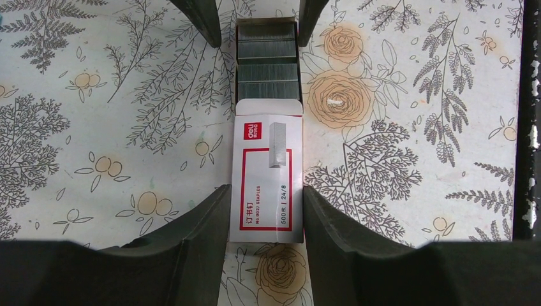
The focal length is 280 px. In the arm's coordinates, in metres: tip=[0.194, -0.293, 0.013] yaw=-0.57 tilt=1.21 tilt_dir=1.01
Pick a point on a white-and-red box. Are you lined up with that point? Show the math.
White-and-red box: pixel (267, 174)
Spot straight below the gripper: (267, 190)
Gap right in the picture ≈ 0.000 m
Gap up in the picture ≈ 0.006 m
Picture right, in the arm's axes = (cos(yaw), sin(yaw)) = (cos(-0.57), sin(-0.57)) = (0.842, -0.540)
Picture up, in the arm's axes = (-sin(yaw), cos(yaw)) = (0.540, 0.842)
Move = gap right * picture right + gap up * picture up = 0.000 * (0.842, -0.540) + 0.006 * (0.540, 0.842) = (0.003, 0.005) m
Goal = tip + move = (0.194, -0.293) + (0.003, 0.005) = (0.197, -0.288) m
Distance to move = sqrt(0.003^2 + 0.005^2) = 0.006 m
Lined up (within 0.02 m)? 0.006 < 0.02, so yes
